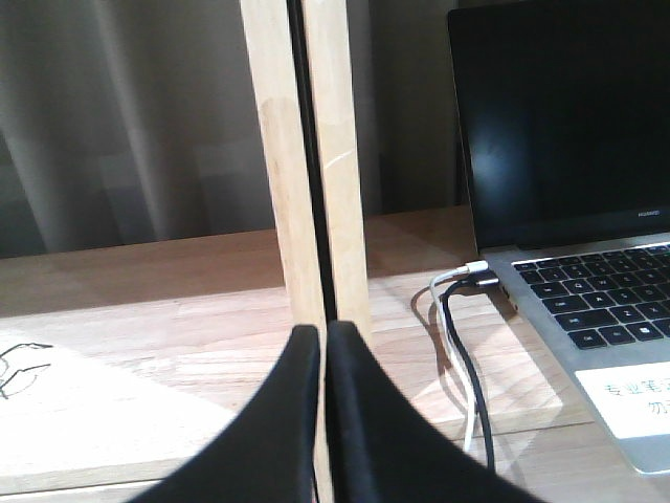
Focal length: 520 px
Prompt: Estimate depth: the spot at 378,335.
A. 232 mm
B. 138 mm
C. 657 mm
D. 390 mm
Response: D.

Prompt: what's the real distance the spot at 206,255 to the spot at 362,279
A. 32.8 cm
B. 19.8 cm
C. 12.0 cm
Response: A.

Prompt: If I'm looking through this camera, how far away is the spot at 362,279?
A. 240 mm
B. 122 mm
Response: A.

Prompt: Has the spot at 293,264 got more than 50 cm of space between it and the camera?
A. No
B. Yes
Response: A.

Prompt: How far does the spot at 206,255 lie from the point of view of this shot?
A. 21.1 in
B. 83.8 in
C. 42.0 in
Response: A.

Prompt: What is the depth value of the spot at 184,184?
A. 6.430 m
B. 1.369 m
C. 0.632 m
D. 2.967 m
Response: C.

